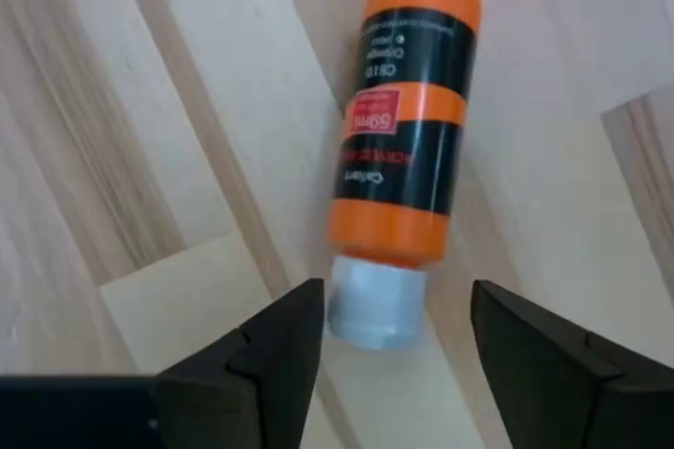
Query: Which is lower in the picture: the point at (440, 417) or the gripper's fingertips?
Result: the point at (440, 417)
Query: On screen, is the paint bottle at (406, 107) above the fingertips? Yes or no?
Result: yes
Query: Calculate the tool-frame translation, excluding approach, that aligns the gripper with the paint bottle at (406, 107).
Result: right by 1mm and up by 48mm
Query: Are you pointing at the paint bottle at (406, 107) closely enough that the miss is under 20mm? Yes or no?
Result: no
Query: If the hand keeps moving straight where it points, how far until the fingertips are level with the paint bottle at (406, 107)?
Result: 9mm
